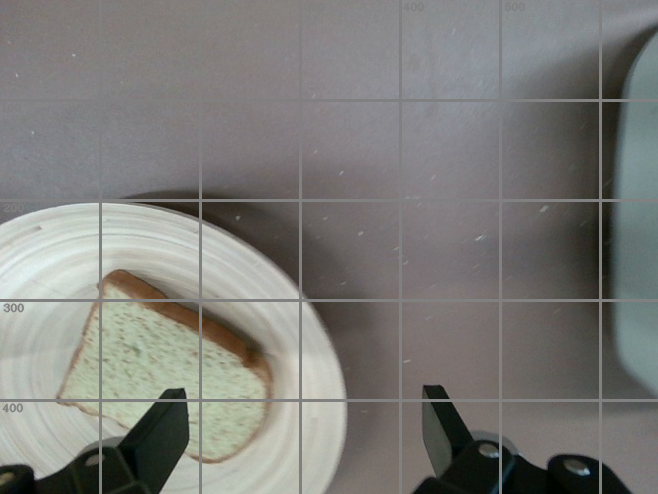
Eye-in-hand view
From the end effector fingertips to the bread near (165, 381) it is 0.16m.
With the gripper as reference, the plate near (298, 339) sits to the left.
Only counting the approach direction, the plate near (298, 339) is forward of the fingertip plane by 0.10m.
